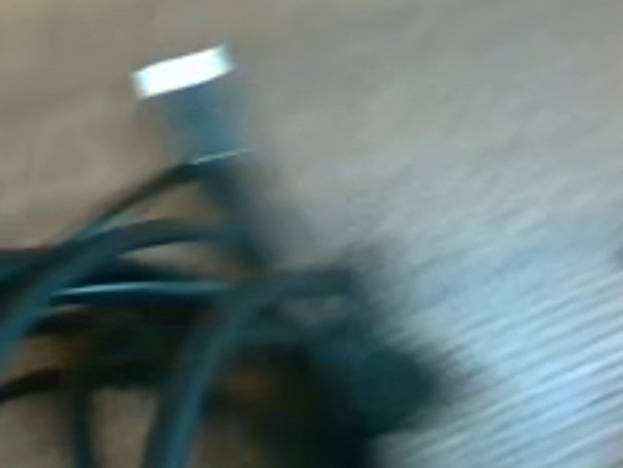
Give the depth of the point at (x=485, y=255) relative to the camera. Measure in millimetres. 228
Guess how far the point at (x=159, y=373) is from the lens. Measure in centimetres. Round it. 18
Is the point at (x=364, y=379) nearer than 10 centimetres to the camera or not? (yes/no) No
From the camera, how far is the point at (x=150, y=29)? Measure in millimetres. 206
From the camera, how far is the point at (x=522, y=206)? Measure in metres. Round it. 0.24
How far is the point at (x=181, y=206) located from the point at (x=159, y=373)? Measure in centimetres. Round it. 3
